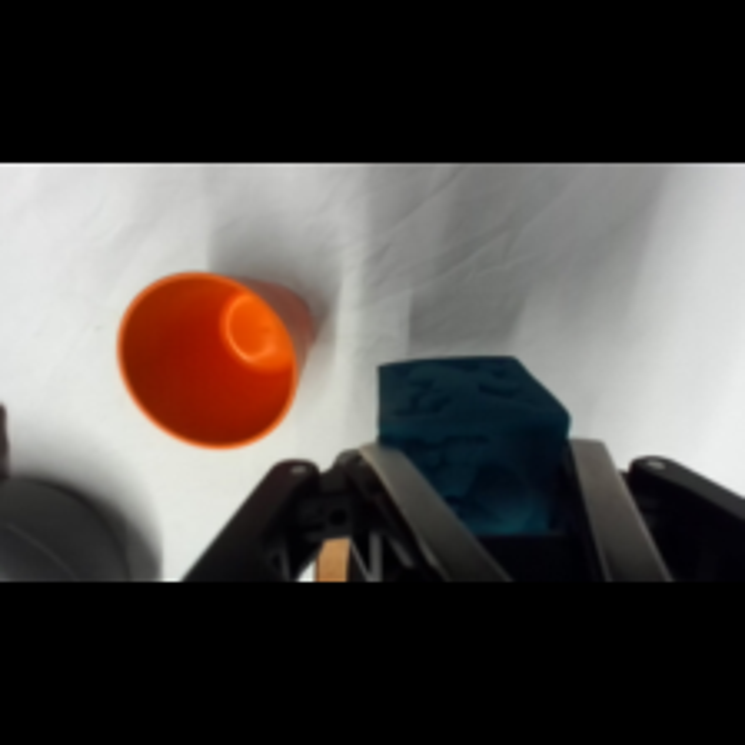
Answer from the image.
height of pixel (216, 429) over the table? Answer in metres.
0.069

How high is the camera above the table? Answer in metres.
0.240

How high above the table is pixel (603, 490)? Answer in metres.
0.156

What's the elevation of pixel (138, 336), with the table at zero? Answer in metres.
0.071

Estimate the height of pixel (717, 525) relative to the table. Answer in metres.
0.155

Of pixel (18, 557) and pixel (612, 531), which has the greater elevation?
pixel (612, 531)

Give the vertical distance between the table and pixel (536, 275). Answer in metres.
0.000

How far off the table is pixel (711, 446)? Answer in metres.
0.000

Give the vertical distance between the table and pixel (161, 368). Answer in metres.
0.059

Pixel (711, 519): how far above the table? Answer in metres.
0.154

